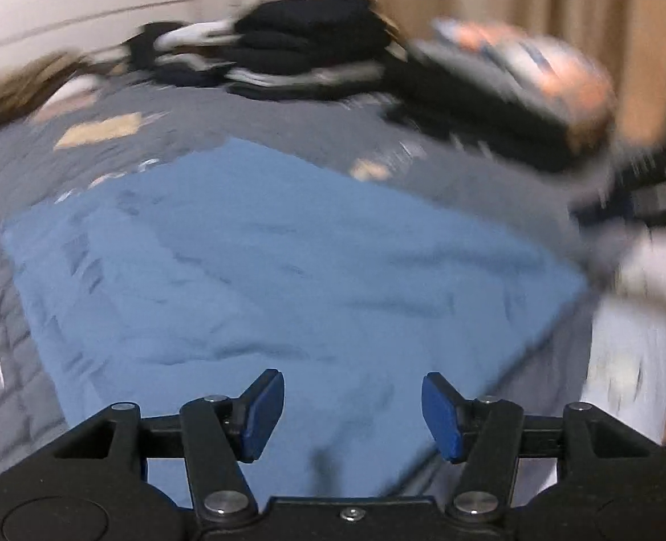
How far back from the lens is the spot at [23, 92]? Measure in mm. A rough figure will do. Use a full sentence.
Measured from the camera, the spot at [23, 92] is 1025 millimetres away.
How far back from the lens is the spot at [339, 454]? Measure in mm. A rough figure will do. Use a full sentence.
Measured from the camera, the spot at [339, 454] is 189 millimetres away.
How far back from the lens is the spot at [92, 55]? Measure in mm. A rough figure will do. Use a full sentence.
Measured from the camera, the spot at [92, 55] is 1374 millimetres away.
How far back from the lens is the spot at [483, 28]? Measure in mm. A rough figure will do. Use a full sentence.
Measured from the camera, the spot at [483, 28] is 531 millimetres away.
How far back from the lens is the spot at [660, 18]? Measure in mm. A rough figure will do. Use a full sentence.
Measured from the camera, the spot at [660, 18] is 850 millimetres away.
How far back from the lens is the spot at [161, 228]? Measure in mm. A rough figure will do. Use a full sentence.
Measured from the camera, the spot at [161, 228] is 381 millimetres away.
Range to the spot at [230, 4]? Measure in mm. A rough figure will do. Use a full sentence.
The spot at [230, 4] sits 1783 millimetres from the camera.
